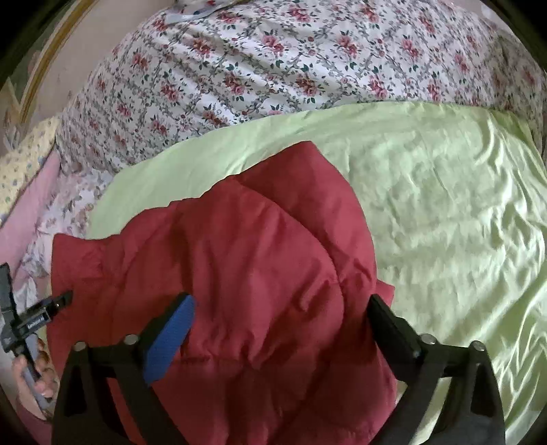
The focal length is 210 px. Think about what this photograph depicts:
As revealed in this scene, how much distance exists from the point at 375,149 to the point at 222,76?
0.32 m

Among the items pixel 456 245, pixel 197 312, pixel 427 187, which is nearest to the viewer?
pixel 197 312

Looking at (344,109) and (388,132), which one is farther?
(344,109)

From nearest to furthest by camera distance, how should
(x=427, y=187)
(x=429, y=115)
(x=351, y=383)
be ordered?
1. (x=351, y=383)
2. (x=427, y=187)
3. (x=429, y=115)

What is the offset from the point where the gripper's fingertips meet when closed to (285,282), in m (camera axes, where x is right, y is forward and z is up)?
(0.003, -0.023, 0.012)

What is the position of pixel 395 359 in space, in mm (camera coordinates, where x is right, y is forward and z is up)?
(49, 66, -52)

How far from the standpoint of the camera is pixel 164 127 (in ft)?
1.34

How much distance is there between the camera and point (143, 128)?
1.322ft

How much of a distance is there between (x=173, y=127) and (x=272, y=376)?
521mm

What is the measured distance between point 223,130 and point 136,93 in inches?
9.70

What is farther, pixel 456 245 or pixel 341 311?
pixel 456 245

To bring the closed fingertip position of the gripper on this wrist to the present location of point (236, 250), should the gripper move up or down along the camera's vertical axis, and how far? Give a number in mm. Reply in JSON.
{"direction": "up", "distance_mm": 28}

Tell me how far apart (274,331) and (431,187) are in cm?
26.4

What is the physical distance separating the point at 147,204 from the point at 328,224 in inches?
16.59

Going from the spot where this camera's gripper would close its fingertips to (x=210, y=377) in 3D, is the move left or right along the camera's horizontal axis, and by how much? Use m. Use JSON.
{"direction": "left", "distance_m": 0.038}

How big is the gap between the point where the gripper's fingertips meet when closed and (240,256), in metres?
0.04

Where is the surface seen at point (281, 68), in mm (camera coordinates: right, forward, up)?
(8, 307, 313)

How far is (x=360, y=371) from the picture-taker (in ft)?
0.27

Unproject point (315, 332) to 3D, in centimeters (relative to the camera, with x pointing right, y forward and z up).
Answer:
(1.8, 9.4, -4.8)

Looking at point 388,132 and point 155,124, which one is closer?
point 388,132

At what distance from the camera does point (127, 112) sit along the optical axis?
355mm

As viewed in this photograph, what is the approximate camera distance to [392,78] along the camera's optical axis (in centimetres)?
29.5

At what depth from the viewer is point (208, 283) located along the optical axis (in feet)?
0.36

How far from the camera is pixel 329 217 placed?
11.2 cm

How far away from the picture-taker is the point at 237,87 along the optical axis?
0.34m

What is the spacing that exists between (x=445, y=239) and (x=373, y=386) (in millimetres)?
186

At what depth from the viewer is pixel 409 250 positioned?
190 millimetres
